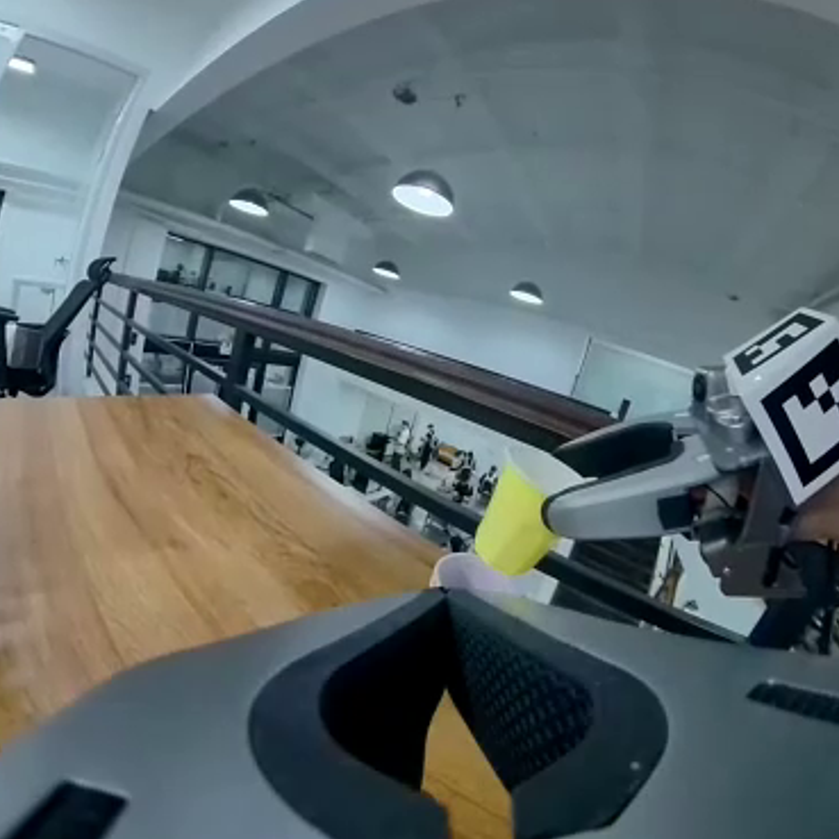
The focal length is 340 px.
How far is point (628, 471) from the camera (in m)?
0.179
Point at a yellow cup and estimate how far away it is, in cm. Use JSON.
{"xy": [512, 542], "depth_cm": 21.7}
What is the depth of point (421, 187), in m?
2.298
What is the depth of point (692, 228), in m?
3.305
